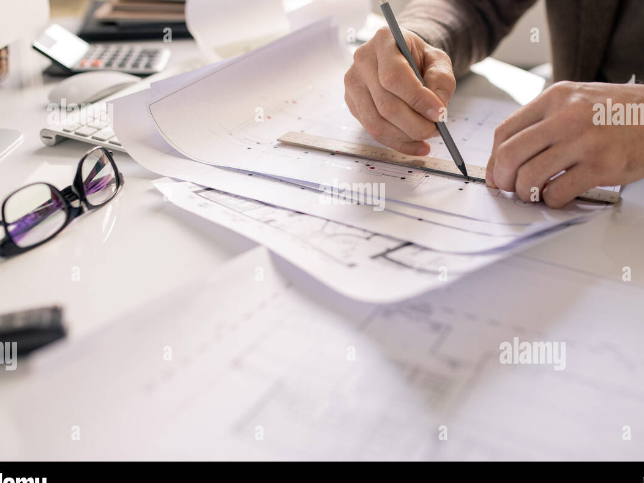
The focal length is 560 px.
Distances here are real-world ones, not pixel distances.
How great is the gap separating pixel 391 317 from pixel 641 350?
0.19m

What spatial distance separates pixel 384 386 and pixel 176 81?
548 mm

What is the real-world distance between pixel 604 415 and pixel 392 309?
17 centimetres

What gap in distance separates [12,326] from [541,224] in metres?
0.45

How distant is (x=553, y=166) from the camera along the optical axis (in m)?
0.55

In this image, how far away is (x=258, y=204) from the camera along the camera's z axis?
2.02 ft

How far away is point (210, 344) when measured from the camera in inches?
17.0

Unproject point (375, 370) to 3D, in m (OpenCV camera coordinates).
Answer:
(0.04, 0.09, 0.40)

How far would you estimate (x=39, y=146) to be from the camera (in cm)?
81

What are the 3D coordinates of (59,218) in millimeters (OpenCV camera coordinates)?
(-272, -24, 601)

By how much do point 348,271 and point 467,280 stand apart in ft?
0.35

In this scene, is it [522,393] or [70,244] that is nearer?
[522,393]

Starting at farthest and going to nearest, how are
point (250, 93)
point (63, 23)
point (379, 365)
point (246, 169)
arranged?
point (63, 23)
point (250, 93)
point (246, 169)
point (379, 365)

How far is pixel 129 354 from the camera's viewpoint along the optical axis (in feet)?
1.40

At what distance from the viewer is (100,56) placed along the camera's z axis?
1125 millimetres

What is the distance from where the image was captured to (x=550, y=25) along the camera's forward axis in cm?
108

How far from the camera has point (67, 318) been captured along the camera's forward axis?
470 mm

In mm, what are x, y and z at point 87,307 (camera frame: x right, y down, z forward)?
(-193, 54, 479)

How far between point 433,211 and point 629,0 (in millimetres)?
696

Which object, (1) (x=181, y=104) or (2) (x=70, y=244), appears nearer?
(2) (x=70, y=244)

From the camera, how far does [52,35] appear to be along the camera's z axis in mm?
1124

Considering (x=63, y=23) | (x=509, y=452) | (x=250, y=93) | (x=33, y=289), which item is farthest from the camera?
(x=63, y=23)

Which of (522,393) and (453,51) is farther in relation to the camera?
(453,51)
